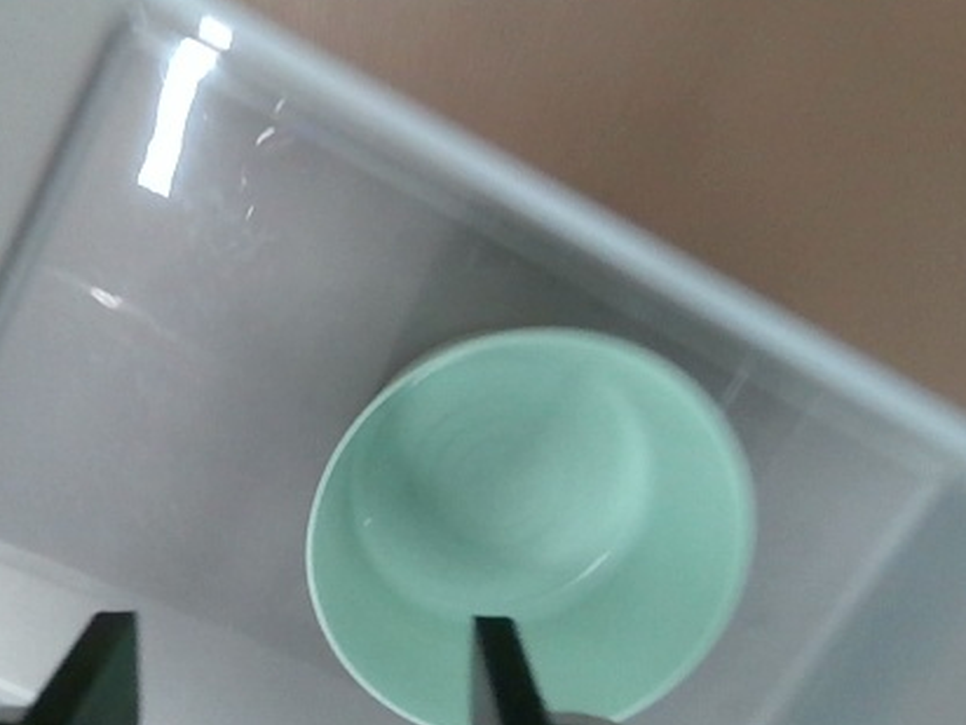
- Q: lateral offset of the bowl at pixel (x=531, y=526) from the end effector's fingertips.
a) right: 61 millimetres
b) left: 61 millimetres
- a) right: 61 millimetres
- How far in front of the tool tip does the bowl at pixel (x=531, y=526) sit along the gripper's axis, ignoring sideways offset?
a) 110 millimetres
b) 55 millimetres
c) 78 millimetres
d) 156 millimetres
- a) 110 millimetres
